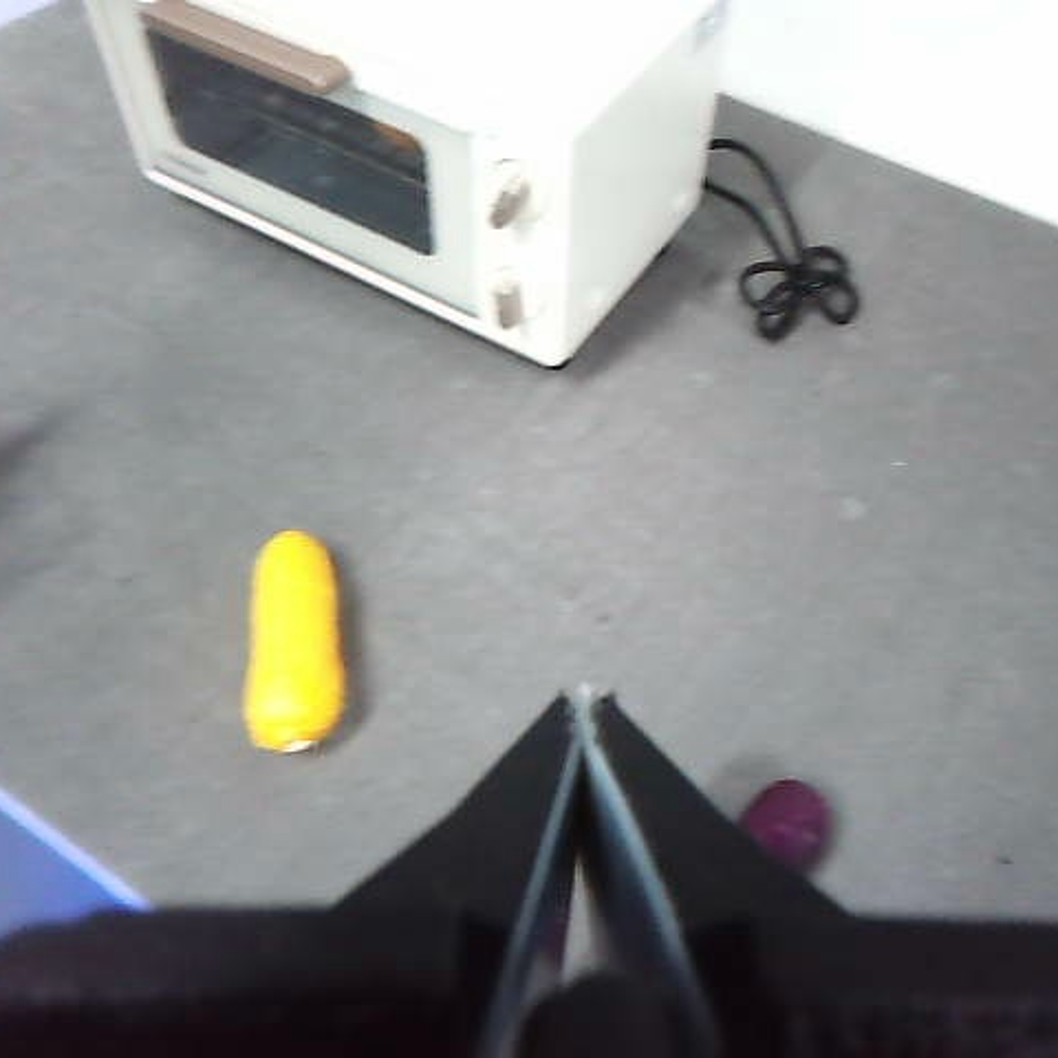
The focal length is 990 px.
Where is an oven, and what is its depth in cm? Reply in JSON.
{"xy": [594, 133], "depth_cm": 53.7}
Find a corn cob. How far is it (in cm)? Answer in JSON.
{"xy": [292, 638], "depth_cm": 51.9}
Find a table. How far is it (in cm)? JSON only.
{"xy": [970, 532], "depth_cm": 63.7}
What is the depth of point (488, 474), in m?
0.63
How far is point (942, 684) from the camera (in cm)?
57.3
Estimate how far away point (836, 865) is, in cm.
50.9
